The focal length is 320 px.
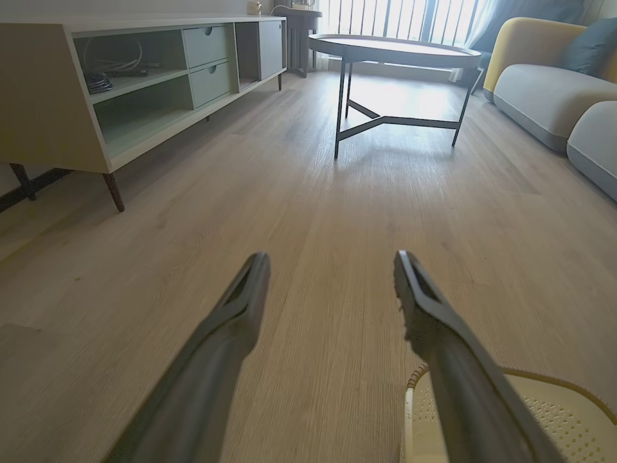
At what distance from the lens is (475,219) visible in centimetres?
103.5

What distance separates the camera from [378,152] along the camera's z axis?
58.93 inches

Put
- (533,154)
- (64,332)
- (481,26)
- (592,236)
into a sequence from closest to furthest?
(64,332) < (592,236) < (533,154) < (481,26)

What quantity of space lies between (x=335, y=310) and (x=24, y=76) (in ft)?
3.160

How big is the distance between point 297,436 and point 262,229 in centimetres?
58.9

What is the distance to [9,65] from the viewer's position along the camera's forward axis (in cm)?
80.1

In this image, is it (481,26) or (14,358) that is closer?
(14,358)

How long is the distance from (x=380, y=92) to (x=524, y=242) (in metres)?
2.008

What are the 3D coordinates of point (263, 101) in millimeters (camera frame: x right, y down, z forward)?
(-309, -905, 2187)

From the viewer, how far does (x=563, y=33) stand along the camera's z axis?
198.3 centimetres

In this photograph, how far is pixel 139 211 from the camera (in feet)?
3.525

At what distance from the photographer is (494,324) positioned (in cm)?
68.4

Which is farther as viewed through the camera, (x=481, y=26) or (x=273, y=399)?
(x=481, y=26)

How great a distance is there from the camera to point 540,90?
1.646 metres

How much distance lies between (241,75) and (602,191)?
6.519 feet

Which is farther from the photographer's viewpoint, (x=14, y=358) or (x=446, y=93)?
(x=446, y=93)

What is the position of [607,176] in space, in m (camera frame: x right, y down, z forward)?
(1.200, -0.220, 1.112)

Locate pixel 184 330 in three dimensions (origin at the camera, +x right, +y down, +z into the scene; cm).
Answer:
(-26.0, 20.8, 69.8)

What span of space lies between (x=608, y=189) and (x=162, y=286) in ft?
5.282

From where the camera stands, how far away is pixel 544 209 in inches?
42.67

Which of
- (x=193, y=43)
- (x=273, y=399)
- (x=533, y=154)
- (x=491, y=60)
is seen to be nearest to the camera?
(x=273, y=399)

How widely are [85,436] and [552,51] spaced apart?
3131mm

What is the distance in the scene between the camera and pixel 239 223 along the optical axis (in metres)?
1.016
